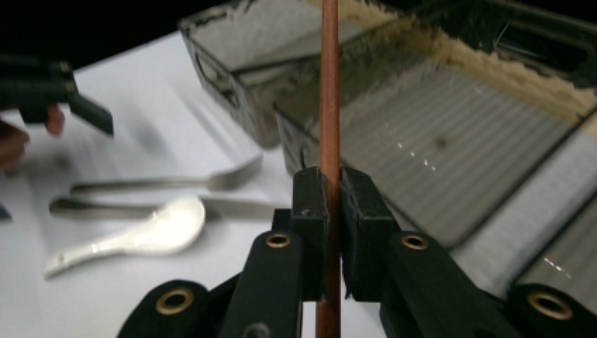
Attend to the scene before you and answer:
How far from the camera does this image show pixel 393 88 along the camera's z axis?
32.4 cm

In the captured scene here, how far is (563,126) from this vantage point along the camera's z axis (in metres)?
0.29

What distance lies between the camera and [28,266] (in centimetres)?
24.5

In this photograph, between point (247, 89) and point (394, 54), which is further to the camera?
point (394, 54)

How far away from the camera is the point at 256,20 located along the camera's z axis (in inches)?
14.77

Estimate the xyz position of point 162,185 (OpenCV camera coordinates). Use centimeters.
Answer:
(-12.4, 1.5, 28.0)

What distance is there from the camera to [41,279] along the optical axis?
0.779 feet

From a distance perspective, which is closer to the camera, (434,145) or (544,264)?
(544,264)

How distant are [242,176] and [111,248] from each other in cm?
11.6

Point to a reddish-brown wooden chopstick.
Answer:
[328, 85]

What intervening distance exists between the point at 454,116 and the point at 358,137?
0.10m

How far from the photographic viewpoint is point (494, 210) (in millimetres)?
237

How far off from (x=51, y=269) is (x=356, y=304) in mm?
232

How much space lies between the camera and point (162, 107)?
1.182 ft

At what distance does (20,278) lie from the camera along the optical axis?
24.0 centimetres

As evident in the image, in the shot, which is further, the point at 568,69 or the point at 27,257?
the point at 568,69

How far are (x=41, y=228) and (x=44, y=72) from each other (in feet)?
0.44

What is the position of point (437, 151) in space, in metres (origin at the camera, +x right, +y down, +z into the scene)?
(0.127, -0.016, 0.280)
